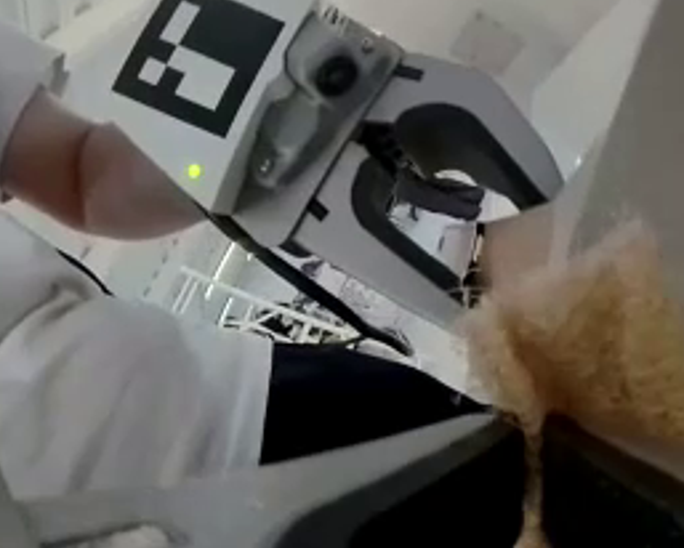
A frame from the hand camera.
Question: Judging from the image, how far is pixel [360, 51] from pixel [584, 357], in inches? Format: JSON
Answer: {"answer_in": 5.7}

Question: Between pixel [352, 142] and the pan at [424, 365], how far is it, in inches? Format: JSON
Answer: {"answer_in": null}

